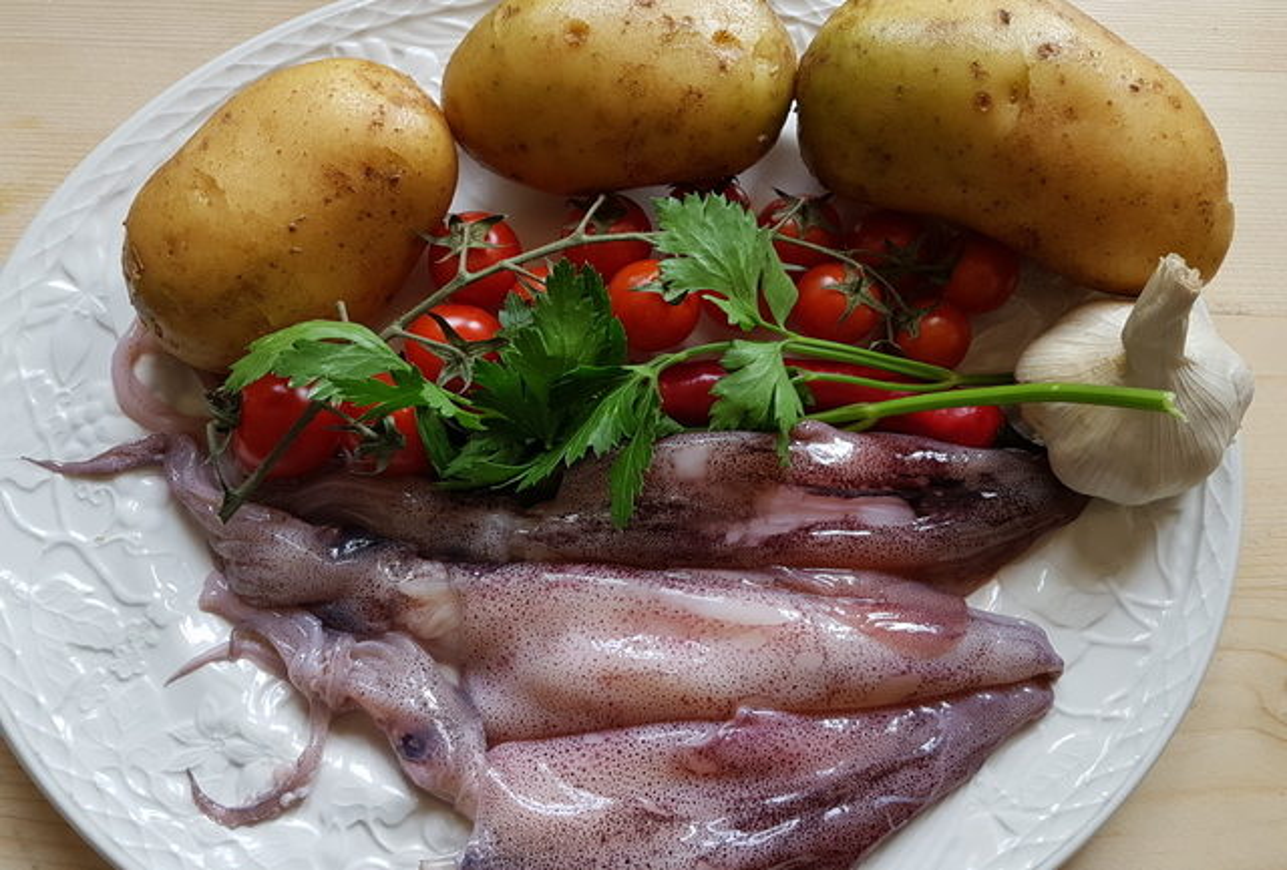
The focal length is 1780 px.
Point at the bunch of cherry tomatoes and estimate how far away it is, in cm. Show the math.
Location: (817, 252)
Endpoints: (244, 390), (1016, 270)
Apparent span = √((1016 - 244)² + (390 - 270)²) = 781 px
Actual span ≈ 17.1 cm
Depth = focal length × actual span / apparent span = 1780 × 17.1 / 781 = 39.0 cm
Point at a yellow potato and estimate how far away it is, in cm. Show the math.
Location: (290, 207)
Endpoints: (141, 316), (435, 107)
Apparent span = √((435 - 141)² + (316 - 107)²) = 361 px
Actual span ≈ 7.5 cm
Depth = focal length × actual span / apparent span = 1780 × 7.5 / 361 = 37.0 cm
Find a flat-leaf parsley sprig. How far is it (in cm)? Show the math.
Location: (594, 372)
Endpoints: (224, 388), (1165, 396)
Apparent span = √((1165 - 224)² + (396 - 388)²) = 941 px
Actual span ≈ 19.3 cm
Depth = focal length × actual span / apparent span = 1780 × 19.3 / 941 = 36.5 cm
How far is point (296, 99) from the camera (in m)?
0.370
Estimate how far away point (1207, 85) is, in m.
0.437
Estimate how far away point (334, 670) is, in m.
0.373
